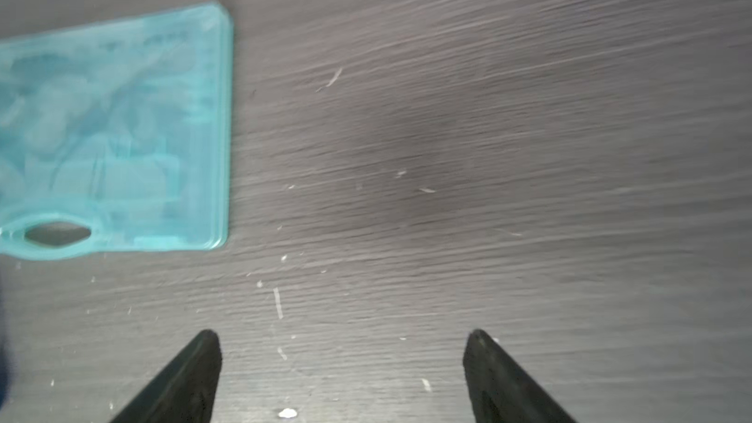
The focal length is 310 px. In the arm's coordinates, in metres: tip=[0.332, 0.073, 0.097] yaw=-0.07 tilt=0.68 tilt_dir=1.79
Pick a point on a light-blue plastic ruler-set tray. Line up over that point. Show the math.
Light-blue plastic ruler-set tray: at (76, 128)
Spot straight below the gripper: (387, 291)
Offset right in the picture ≈ -0.244 m
Offset up in the picture ≈ 0.104 m
Picture right, in the arm's axes = (cos(yaw), sin(yaw)) = (cos(-0.07), sin(-0.07)) = (0.998, -0.070)
Picture up, in the arm's axes = (-sin(yaw), cos(yaw)) = (0.070, 0.998)
Move = offset right * picture right + offset up * picture up = -0.244 * (0.998, -0.070) + 0.104 * (0.070, 0.998) = (-0.236, 0.121) m
New position = tip + move = (0.332, 0.073) + (-0.236, 0.121) = (0.096, 0.194) m
Length of the move = sqrt((-0.236)^2 + 0.121^2) = 0.265 m
Lined up already (within 0.02 m)? 0.265 >= 0.02, so no
